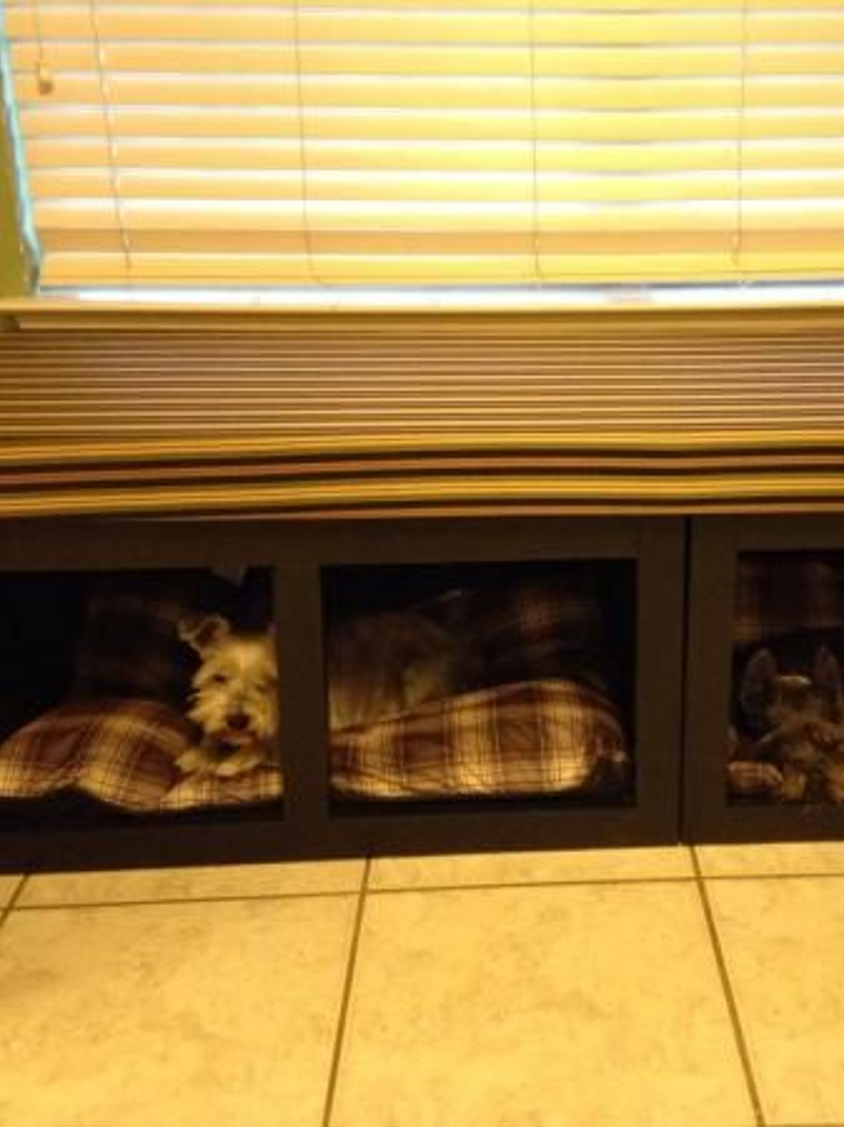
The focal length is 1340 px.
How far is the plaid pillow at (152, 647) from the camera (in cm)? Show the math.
Edge pixels: (83, 602), (225, 602)
Actual size ≈ 21.6 cm
Size in the image = 225 - 83 = 142 px
Distance from the camera = focal length * actual size / size in the image = 1340 * 21.6 / 142 = 203.8 cm
